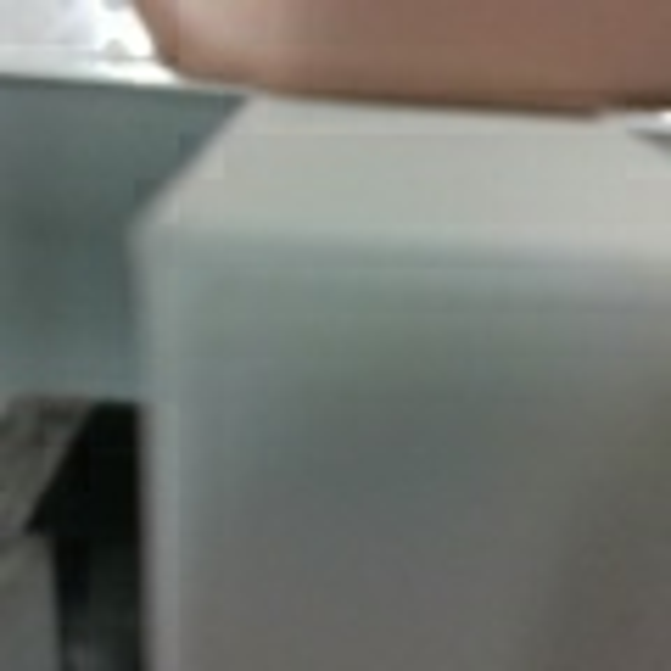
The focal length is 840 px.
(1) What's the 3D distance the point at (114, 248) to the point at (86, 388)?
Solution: 0.027 m.
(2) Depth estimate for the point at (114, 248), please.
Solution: 0.148 m.
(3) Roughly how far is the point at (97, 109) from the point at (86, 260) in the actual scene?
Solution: 0.026 m.
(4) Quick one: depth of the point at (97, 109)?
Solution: 0.141 m.
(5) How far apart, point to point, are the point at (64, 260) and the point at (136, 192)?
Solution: 0.018 m.
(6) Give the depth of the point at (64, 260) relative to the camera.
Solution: 0.149 m.
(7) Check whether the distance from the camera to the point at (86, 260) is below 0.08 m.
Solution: No.
